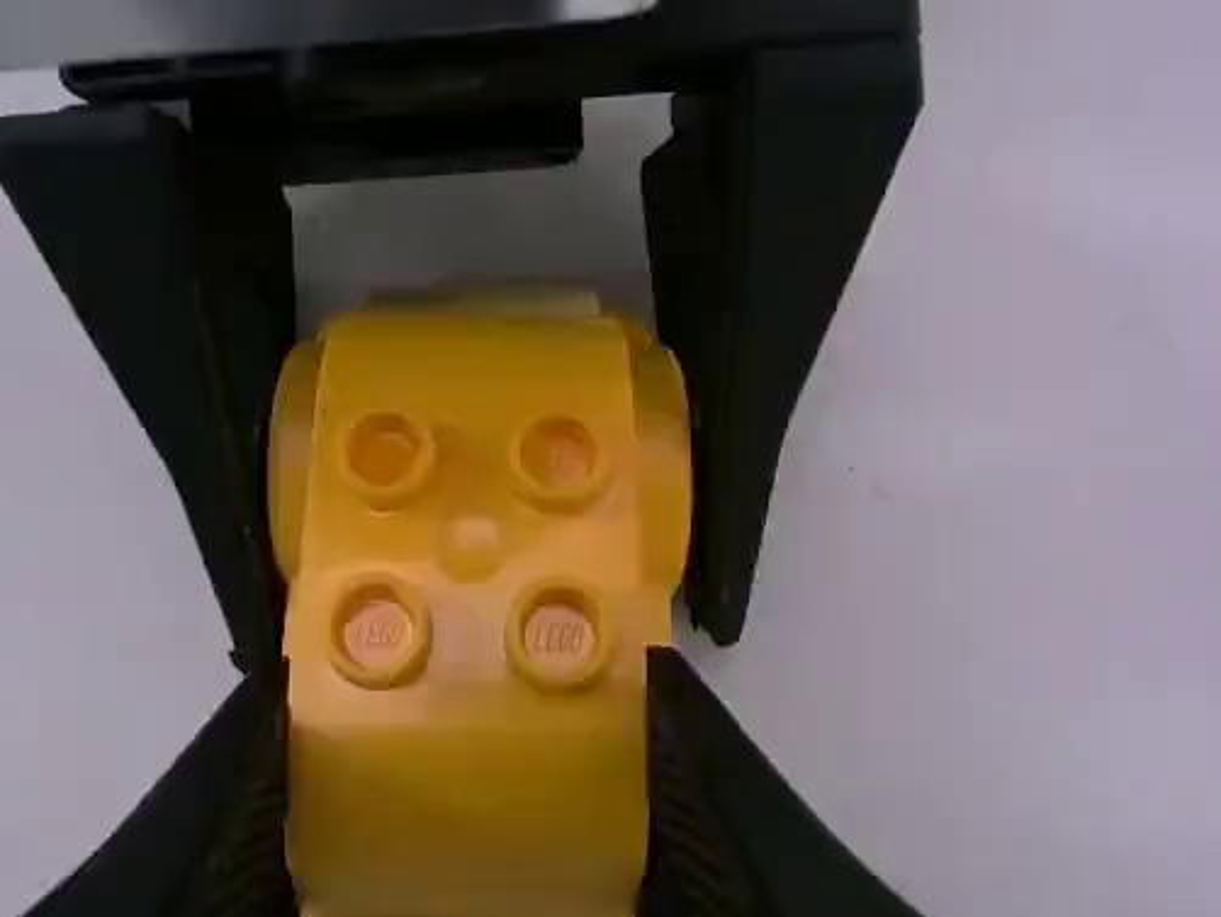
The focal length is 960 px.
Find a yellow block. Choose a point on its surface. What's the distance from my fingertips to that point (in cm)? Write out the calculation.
Where the fingertips would meet: at (476, 711), depth ≈ 9.5 cm
Yellow block: at (480, 460), depth ≈ 9.3 cm
Ahead = object depth - fingertip depth = 9.3 - 9.5 = -0.2 cm
Right of the fingertips ≈ 0.0 cm
Down from the fingertips ≈ -2.5 cm
Distance = √(ahead² + right² + down²) = √((-0.2)² + 0.0² + (-2.5)²) = 2.5 cm
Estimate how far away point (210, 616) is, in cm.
14.5
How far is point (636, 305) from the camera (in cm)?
16.6
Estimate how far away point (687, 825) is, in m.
0.071
